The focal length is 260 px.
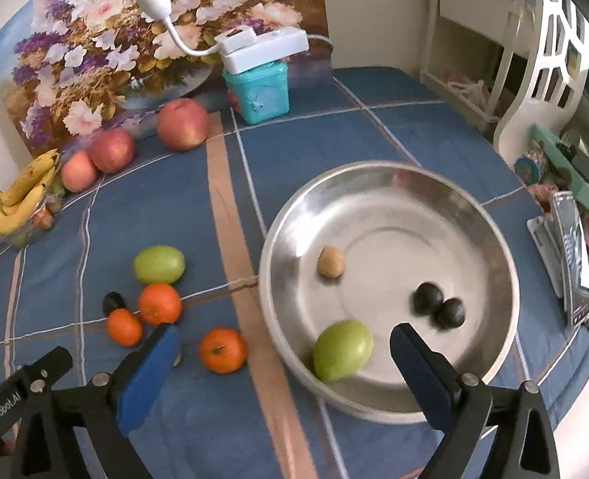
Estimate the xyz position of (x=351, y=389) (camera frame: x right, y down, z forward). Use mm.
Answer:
(42, 105, 156)

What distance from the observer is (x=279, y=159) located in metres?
0.294

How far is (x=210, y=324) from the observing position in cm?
20.4

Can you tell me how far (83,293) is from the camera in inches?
8.77

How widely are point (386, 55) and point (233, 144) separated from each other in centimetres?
42.0

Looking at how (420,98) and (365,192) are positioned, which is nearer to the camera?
(365,192)

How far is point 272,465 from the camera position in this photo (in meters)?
0.138

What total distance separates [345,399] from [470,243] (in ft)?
0.633

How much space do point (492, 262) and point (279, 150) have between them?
0.271m

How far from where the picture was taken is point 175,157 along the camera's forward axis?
320mm

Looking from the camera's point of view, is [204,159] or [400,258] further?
[204,159]

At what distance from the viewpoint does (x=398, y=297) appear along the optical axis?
0.206 meters

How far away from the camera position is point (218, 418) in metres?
0.161

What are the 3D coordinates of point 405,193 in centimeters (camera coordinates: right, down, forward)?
(11.7, -5.0, 24.9)

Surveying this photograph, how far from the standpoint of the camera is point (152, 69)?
11.35 inches

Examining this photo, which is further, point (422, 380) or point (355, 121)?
point (355, 121)

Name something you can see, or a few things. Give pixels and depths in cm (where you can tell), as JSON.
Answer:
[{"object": "green fruit", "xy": [343, 350], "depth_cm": 15.5}, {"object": "steel bowl", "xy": [505, 258]}]

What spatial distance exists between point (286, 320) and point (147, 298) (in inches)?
4.64
